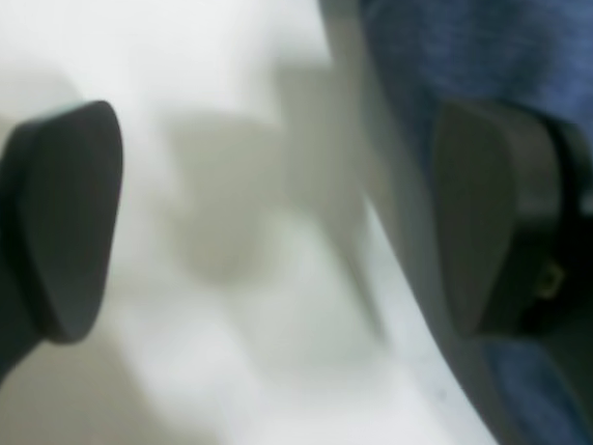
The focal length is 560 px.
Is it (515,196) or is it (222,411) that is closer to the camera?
(515,196)

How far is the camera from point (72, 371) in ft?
0.427

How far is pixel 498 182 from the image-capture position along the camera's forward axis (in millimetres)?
80

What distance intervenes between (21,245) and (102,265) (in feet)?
0.084

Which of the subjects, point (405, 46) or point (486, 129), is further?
point (405, 46)

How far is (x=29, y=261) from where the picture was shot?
8.0 centimetres

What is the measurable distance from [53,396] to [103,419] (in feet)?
0.040

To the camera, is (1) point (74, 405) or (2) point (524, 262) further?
(1) point (74, 405)

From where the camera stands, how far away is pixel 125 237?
0.136 meters

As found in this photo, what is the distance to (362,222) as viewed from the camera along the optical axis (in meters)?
0.144

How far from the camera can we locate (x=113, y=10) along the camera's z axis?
0.470ft

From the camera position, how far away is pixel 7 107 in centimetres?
13.6

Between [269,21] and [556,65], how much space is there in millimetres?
75

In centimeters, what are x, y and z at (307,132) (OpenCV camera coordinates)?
(0.3, -2.4, 14.6)

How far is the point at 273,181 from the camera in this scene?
5.61 inches

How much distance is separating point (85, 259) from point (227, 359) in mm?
50

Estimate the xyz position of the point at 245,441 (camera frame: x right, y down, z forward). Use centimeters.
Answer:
(-1.2, 4.9, 13.3)

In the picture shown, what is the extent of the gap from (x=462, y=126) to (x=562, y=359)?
0.038 meters

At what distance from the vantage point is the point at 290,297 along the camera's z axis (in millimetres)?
139

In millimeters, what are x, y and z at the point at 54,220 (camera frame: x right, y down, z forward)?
(-37, -1, 86)

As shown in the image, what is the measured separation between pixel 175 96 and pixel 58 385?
0.240 feet
